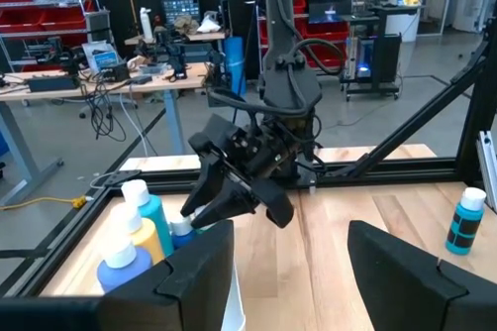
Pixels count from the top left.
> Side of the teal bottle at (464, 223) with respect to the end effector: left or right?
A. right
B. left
A
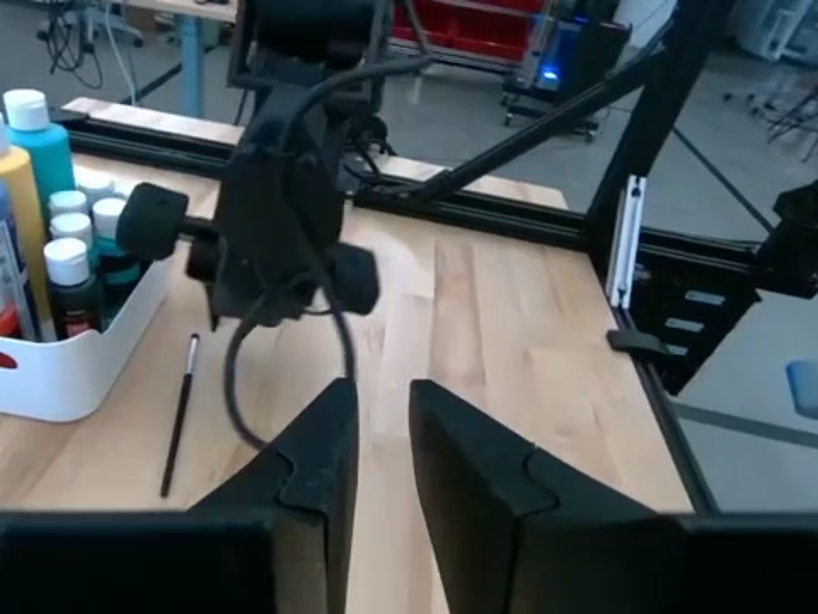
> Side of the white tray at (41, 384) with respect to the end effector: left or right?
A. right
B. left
B
